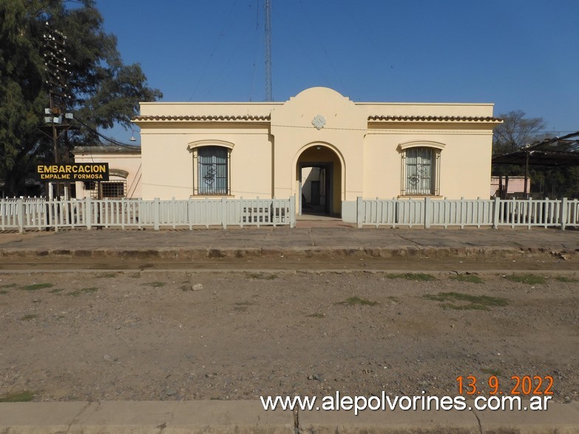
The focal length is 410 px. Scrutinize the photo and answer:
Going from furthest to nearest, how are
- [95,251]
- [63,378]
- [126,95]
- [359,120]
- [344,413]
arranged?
[126,95] → [359,120] → [95,251] → [63,378] → [344,413]

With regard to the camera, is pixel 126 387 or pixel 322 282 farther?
pixel 322 282

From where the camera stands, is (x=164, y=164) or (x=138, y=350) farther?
(x=164, y=164)

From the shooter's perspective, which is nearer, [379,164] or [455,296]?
[455,296]

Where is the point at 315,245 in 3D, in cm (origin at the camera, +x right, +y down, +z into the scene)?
(62, 67, 975)

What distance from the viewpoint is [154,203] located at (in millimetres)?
13328

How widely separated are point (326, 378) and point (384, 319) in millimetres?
1735

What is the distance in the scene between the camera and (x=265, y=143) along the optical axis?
16.0 m

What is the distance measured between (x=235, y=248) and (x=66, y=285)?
12.0 ft

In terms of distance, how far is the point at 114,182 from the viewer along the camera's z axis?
27.1m

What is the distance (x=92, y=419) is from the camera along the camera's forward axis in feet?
8.93

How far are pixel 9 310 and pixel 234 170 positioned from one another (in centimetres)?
1137

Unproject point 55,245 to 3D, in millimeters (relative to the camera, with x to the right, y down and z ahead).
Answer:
(-5817, 699, 10109)

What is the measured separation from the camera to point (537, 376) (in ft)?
11.1

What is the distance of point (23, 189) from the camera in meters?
30.5

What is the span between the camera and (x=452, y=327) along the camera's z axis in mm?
4609

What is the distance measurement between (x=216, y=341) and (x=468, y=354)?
247cm

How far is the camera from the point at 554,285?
6648mm

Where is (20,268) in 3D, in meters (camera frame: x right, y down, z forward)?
(-5.33, 1.01, 8.04)

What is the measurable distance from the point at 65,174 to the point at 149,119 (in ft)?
12.0

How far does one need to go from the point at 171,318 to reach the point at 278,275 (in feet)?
8.93

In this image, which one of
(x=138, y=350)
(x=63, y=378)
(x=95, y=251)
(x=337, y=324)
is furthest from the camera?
(x=95, y=251)

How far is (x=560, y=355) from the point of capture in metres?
3.83
